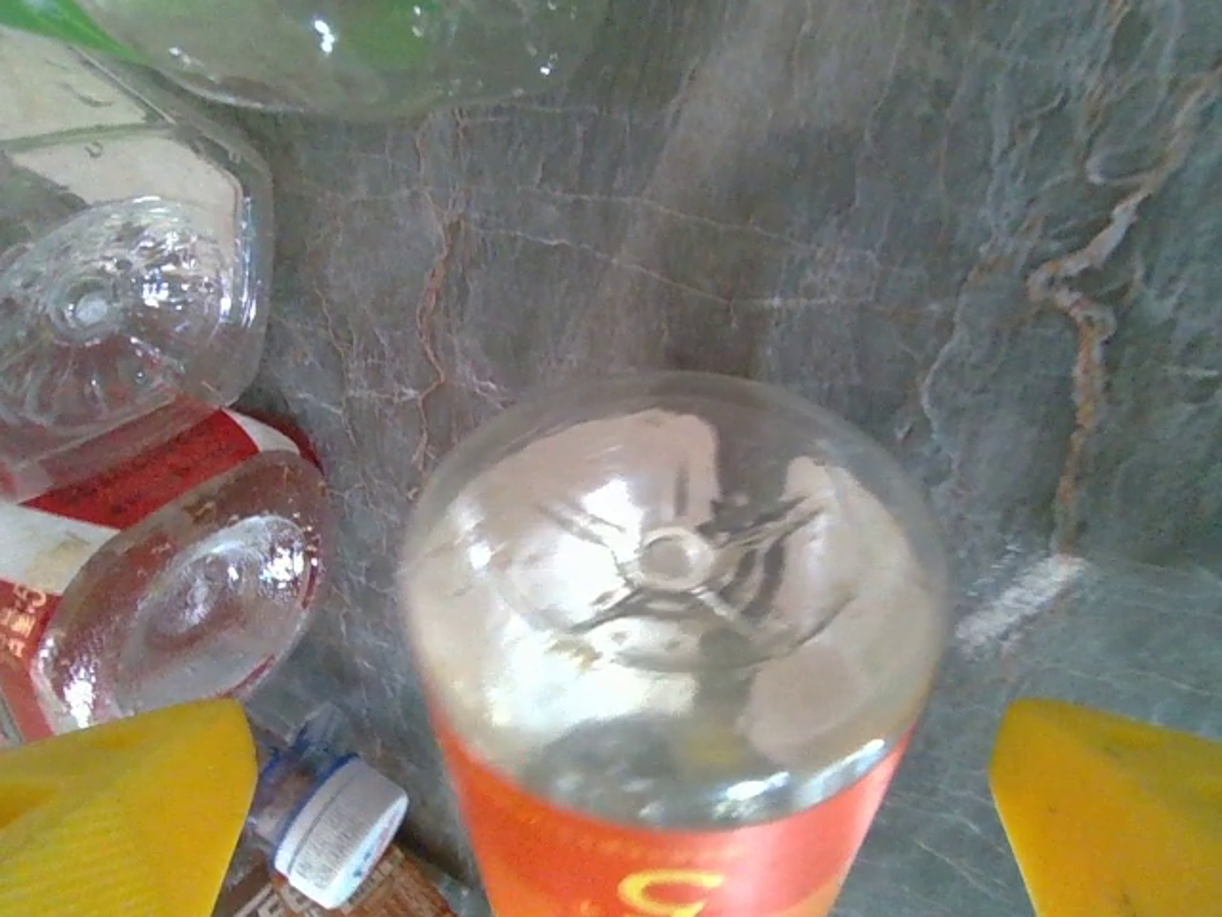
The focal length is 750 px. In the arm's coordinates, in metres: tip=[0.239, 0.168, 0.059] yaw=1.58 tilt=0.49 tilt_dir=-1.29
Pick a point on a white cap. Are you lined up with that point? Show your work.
White cap: pixel (342, 826)
Going straight down, the gripper lands at: (741, 532)
Gap right in the picture: about -0.082 m
Gap up in the picture: about -0.099 m
Picture right, in the arm's axes = (cos(yaw), sin(yaw)) = (cos(1.58), sin(1.58)) = (-0.009, 1.000)
Picture up, in the arm's axes = (-sin(yaw), cos(yaw)) = (-1.000, -0.009)
Move = gap right * picture right + gap up * picture up = -0.082 * (-0.009, 1.000) + (-0.099) * (-1.000, -0.009) = (0.100, -0.081) m
Target = tip + move = (0.239, 0.168) + (0.100, -0.081) = (0.339, 0.087) m
Length of the move = sqrt(0.100^2 + (-0.081)^2) = 0.129 m
Lined up (within 0.02 m)? 0.129 >= 0.02, so no
